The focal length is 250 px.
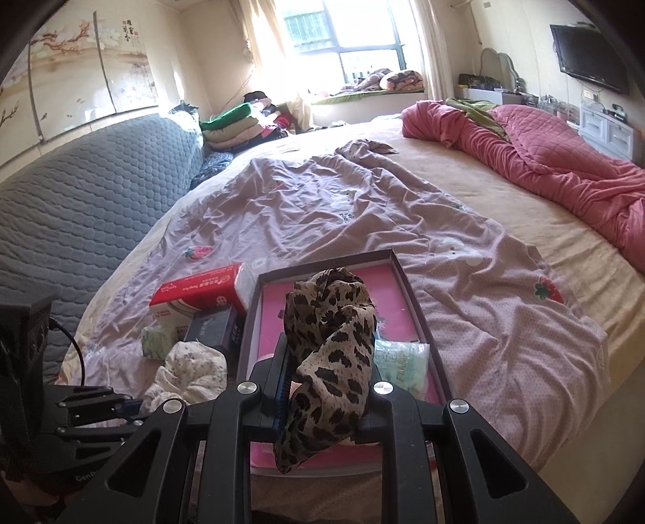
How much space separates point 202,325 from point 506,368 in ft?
1.284

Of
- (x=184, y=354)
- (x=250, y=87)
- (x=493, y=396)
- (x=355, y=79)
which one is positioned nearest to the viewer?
(x=184, y=354)

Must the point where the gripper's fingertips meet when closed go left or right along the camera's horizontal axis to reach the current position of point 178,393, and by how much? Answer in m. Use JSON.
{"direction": "left", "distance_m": 0.110}

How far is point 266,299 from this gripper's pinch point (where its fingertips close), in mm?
278

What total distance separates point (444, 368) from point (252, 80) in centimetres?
303.3

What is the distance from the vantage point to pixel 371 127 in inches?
53.07

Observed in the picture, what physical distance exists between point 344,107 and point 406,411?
3.105 m

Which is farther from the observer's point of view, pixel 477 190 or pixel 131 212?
pixel 131 212

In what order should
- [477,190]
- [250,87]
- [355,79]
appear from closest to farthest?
[477,190] → [250,87] → [355,79]

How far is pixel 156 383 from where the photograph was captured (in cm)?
15.7

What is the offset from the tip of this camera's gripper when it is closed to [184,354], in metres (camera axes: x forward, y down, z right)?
(0.048, 0.029, -0.111)

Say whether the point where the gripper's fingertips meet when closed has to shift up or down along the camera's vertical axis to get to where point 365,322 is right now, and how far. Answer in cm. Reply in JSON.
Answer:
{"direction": "up", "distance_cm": 2.0}

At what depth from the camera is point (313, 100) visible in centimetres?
238.5

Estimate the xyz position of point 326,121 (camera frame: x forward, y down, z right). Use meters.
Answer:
(2.508, -1.799, 0.102)

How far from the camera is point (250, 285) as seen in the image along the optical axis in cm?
37.9

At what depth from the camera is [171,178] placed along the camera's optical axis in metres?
1.136

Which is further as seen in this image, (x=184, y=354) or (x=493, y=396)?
(x=493, y=396)

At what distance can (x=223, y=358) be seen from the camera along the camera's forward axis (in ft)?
0.611

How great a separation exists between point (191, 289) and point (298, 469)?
0.292 meters

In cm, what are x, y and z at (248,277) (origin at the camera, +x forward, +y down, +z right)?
(38.0, 0.3, -10.8)

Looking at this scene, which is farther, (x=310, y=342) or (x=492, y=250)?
(x=492, y=250)

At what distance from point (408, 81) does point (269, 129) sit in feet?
6.204

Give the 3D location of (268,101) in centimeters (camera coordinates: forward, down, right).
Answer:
(202.8, -175.7, -50.1)

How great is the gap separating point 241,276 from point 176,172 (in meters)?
1.242

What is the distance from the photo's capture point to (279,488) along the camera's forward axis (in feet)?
0.628

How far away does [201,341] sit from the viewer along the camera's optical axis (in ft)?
0.954

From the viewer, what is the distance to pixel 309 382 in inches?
2.82
